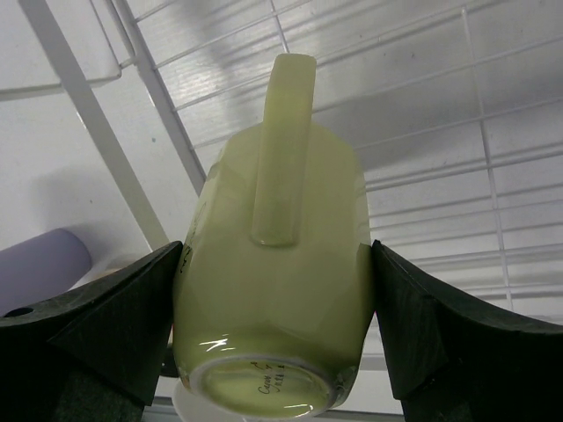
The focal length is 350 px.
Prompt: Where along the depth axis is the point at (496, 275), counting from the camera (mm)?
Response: About 249 millimeters

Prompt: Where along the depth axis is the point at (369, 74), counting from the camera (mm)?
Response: About 218 millimeters

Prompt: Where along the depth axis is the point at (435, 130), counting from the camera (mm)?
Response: About 220 millimeters

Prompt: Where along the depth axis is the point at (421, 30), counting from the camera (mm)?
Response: About 199 millimeters

